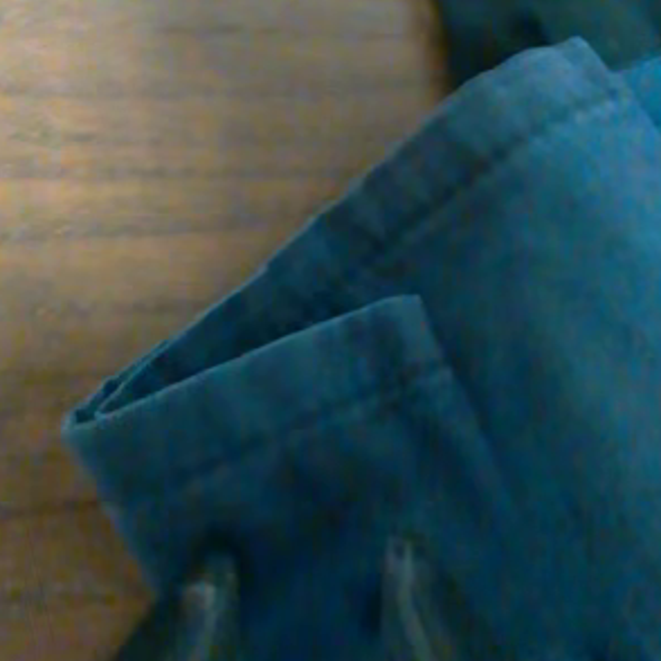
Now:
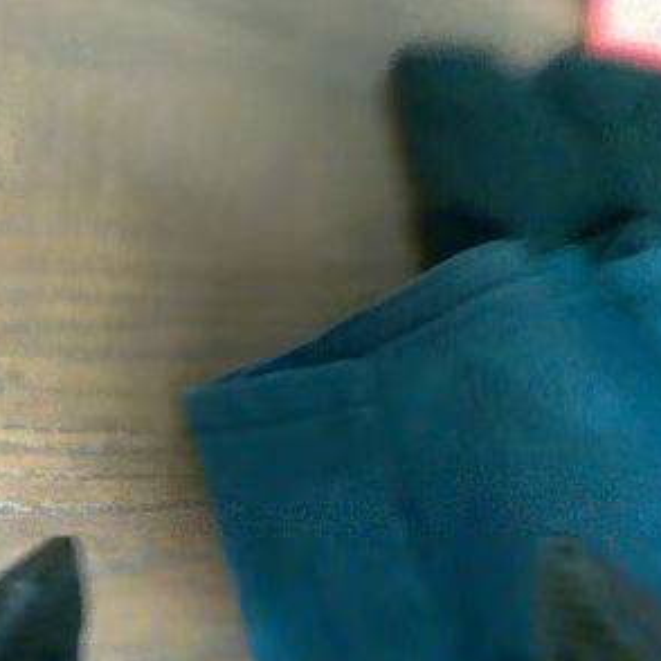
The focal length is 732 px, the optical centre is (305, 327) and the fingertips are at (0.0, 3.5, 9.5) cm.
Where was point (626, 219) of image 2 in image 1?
out of view
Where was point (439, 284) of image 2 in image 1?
[465, 124]
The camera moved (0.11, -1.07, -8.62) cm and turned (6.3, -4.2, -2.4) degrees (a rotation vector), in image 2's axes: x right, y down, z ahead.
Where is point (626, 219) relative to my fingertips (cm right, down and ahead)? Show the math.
Match in image 1: out of view, so can't triangulate
Depth by eye: about 21.6 cm
Right of the camera = (x - centre x) * depth / focal length = (626 - 305) * 21.6 / 732 = 9.5 cm
Down from the camera = (y - centre y) * depth / focal length = (219 - 327) * 21.6 / 732 = -3.2 cm
Offset = (right, down, depth) - fingertips = (9.5, -3.2, 21.6) - (0.0, 3.5, 9.5) = (9.5, -6.7, 12.1) cm
Would closing now pinch that exact spot? no
